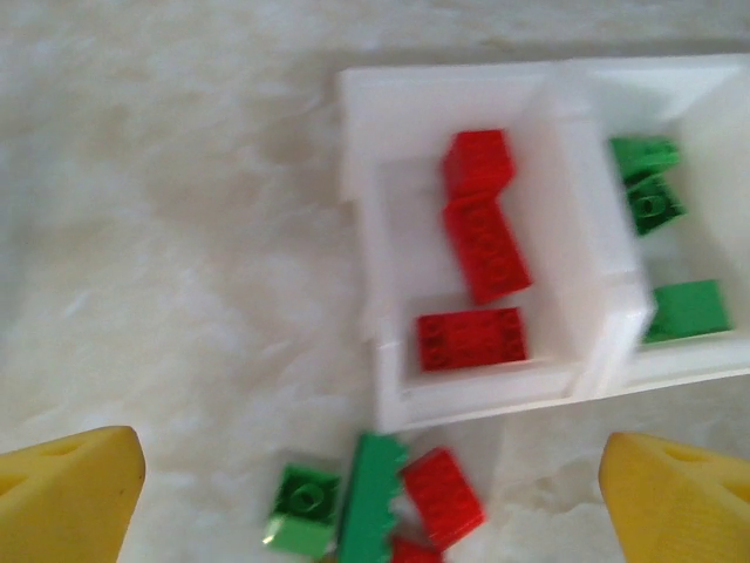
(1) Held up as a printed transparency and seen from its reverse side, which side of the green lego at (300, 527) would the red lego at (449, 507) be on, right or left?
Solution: left
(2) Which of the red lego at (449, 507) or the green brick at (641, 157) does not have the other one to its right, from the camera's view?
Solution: the green brick
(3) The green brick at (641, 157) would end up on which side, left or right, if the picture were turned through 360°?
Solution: right
